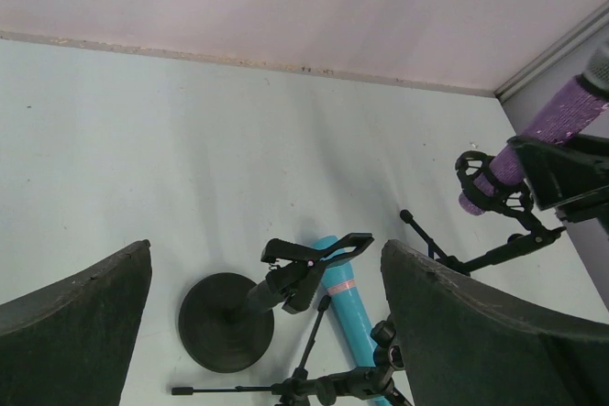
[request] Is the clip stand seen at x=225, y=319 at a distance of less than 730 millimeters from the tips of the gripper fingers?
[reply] Yes.
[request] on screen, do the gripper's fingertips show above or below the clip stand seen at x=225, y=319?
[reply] Above.
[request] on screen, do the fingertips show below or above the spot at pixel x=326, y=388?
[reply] Above.
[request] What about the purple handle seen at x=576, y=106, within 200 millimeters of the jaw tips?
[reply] No.
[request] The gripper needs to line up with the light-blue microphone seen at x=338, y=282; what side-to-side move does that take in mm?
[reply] Right: 87 millimeters.
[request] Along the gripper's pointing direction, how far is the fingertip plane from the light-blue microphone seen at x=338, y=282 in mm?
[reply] 153 millimeters.
